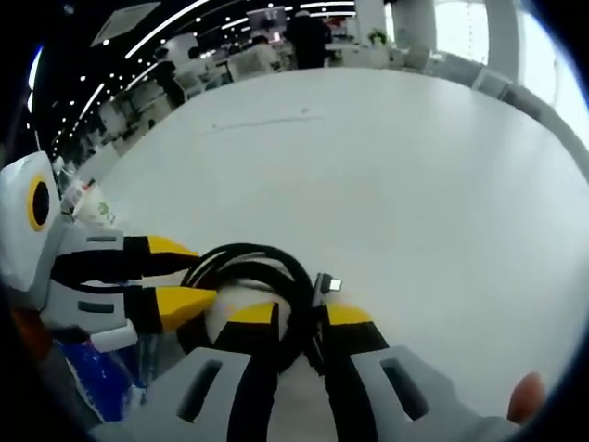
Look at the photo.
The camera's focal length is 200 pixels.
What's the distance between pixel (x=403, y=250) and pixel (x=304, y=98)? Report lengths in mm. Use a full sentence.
The Euclidean distance from pixel (x=403, y=250) to pixel (x=304, y=98) measures 386 millimetres.
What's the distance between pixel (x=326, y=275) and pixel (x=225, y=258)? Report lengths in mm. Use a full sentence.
The Euclidean distance from pixel (x=326, y=275) to pixel (x=225, y=258) measures 84 millimetres.
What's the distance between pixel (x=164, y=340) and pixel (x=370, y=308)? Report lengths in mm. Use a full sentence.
The Euclidean distance from pixel (x=164, y=340) to pixel (x=370, y=308) measures 167 millimetres.
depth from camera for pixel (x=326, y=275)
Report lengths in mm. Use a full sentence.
The camera's distance to pixel (x=326, y=275) comes out to 122 millimetres.
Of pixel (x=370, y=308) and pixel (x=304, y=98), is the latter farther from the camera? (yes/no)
Yes.
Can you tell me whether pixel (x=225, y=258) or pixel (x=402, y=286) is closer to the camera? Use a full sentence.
Of pixel (x=225, y=258) and pixel (x=402, y=286), the shallower in depth is pixel (x=402, y=286).
